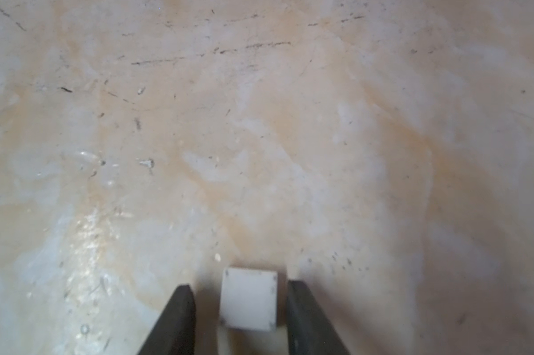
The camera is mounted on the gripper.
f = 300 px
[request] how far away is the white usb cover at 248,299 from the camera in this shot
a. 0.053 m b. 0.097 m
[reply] b
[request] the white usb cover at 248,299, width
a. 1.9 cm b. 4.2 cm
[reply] a
